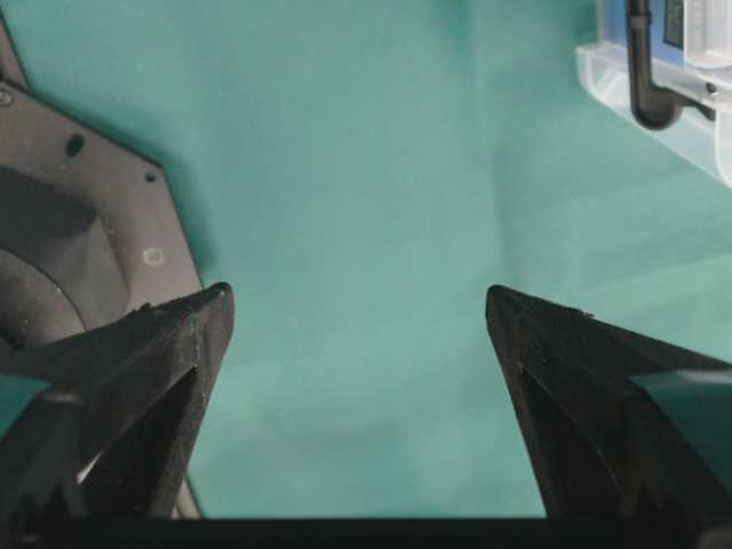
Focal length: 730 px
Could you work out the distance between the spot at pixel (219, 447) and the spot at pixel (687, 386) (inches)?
It comes to 17.3 inches.

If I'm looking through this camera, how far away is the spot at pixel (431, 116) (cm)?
41.5 centimetres, roughly.

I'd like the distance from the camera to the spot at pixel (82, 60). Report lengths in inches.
I'd say 15.0 inches.

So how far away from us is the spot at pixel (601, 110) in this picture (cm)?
It's roughly 42.6 centimetres from the lens.

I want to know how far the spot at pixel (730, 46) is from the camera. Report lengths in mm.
The depth is 243 millimetres.

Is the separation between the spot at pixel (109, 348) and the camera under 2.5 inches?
No.

